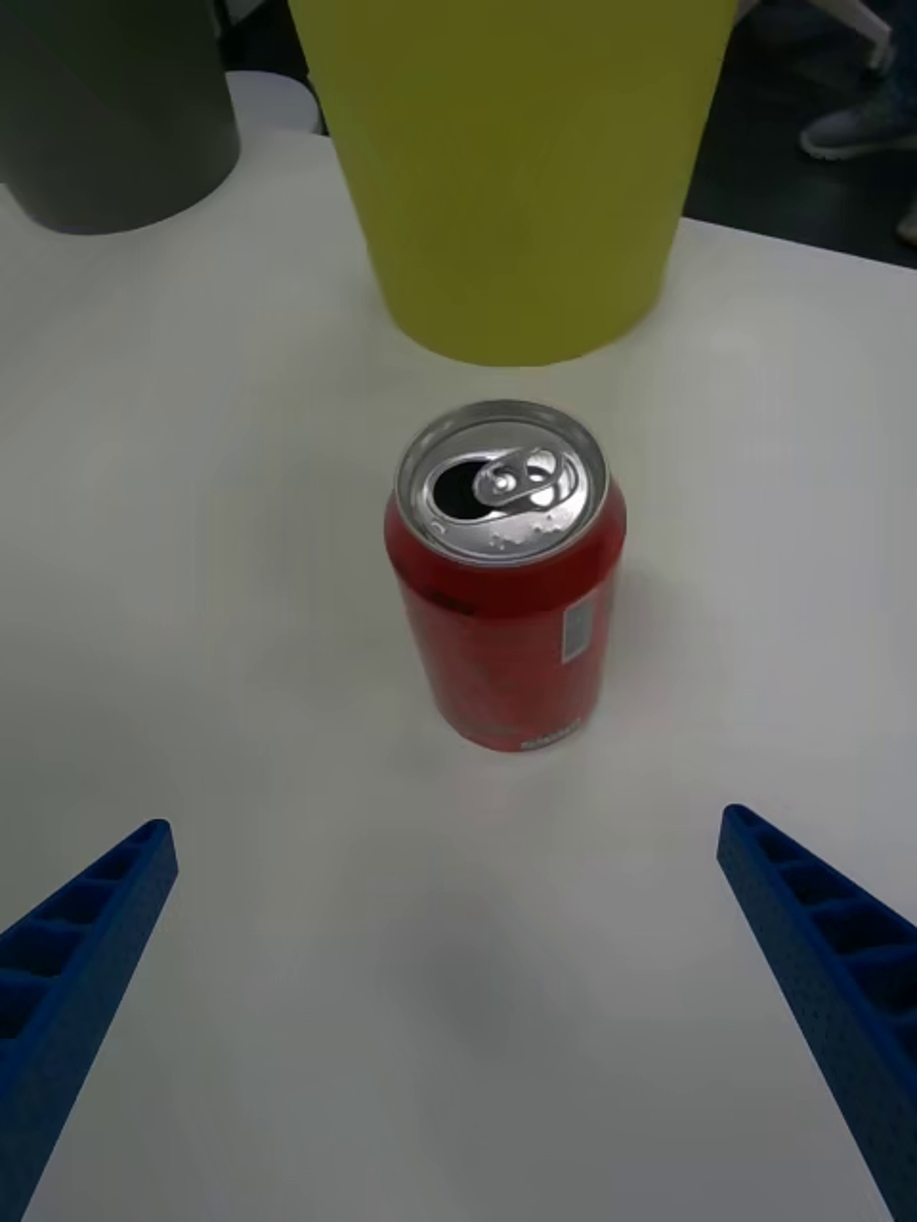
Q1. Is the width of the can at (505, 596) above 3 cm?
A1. yes

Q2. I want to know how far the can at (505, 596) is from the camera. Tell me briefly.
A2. The depth is 18.2 cm.

